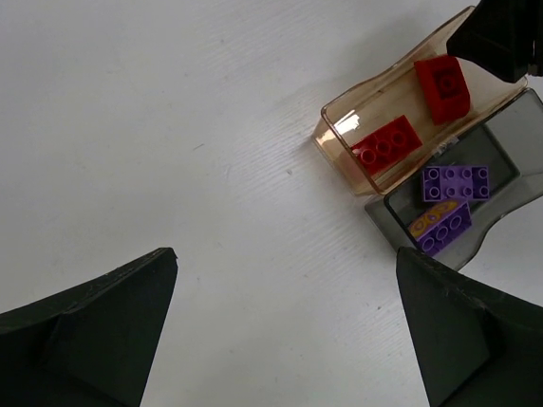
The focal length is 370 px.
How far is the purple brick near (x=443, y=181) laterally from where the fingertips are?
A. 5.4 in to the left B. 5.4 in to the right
B
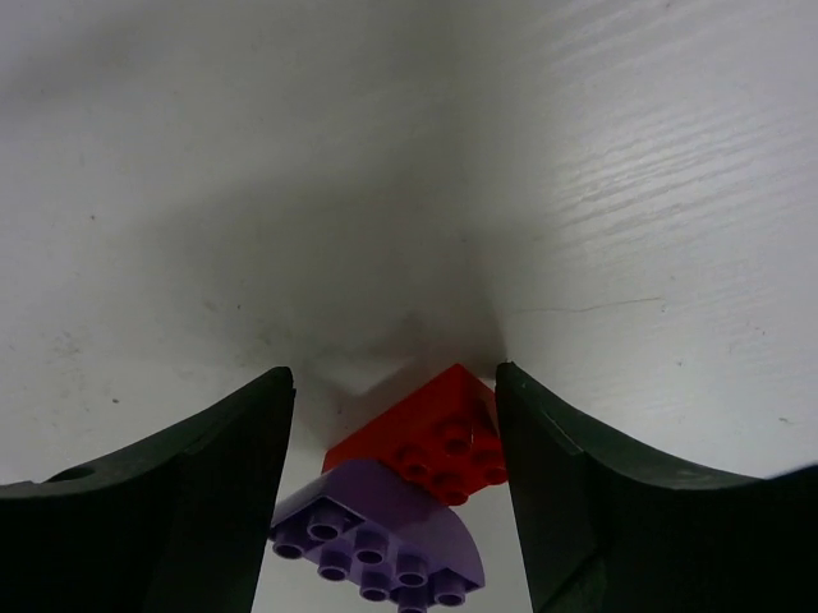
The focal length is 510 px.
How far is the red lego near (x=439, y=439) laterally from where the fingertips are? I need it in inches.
0.5 in to the right
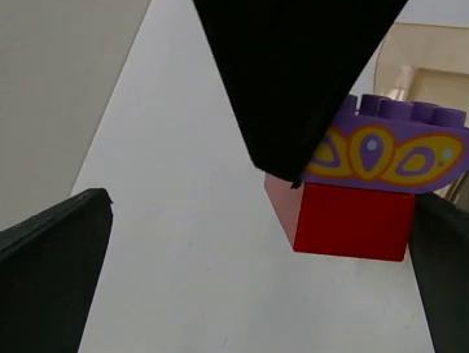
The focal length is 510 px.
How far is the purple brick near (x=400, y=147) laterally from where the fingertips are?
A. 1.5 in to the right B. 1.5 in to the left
A
